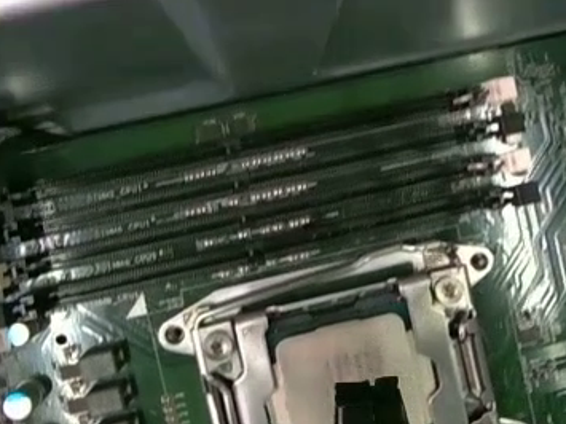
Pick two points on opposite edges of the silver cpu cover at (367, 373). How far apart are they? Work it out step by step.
True size ≈ 8.2 cm
Edges: (209, 407), (482, 349)
Apparent size = √((482 − 209)² + (407 − 349)²) = 279 px
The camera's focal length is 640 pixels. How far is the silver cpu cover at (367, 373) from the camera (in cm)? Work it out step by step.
Depth = focal length × true size / apparent size = 640 × 8.2 / 279 = 18.8 cm
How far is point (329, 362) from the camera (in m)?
0.182
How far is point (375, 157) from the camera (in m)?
0.190
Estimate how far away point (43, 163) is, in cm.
18.2
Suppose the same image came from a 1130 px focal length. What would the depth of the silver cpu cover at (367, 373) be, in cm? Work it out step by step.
Depth = focal length × true size / apparent size = 1130 × 8.2 / 279 = 33.2 cm
